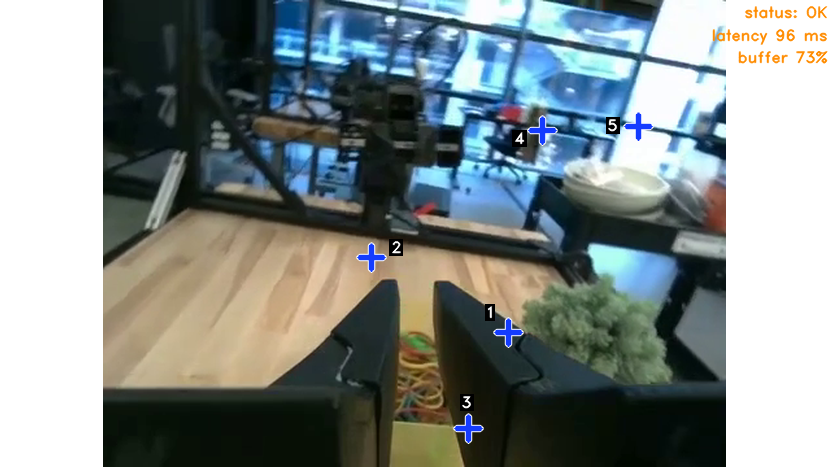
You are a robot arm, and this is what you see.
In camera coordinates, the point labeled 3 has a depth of 8 cm.
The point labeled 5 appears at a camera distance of 465 cm.
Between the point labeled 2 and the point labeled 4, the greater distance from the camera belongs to the point labeled 4.
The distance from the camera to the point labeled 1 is 8 cm.
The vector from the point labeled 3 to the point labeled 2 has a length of 66 cm.
